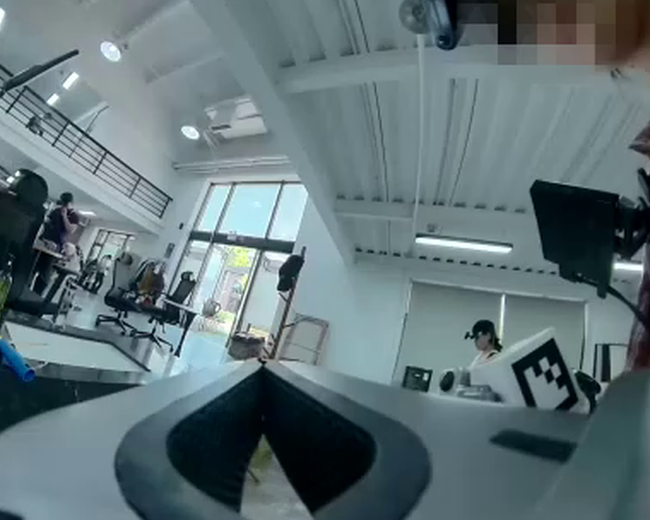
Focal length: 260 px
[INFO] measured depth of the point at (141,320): 3.3m
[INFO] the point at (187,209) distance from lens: 5.7m
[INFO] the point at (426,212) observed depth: 3.1m
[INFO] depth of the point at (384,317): 4.7m
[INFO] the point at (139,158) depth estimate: 5.1m
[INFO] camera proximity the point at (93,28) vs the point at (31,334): the point at (31,334)
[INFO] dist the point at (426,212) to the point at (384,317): 2.2m
